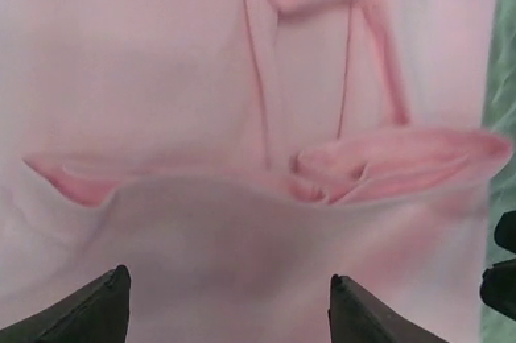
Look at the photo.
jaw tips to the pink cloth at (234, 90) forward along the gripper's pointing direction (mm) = 103
